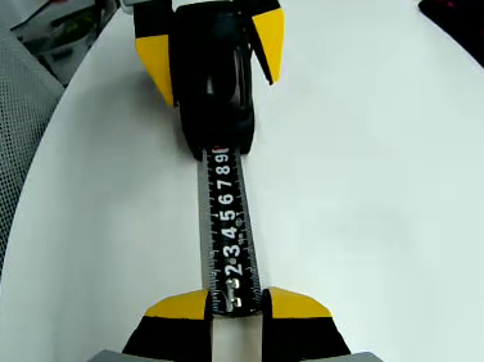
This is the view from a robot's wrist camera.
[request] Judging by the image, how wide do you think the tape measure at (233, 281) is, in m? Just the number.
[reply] 0.024
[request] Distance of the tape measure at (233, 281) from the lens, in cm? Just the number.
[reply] 11.7
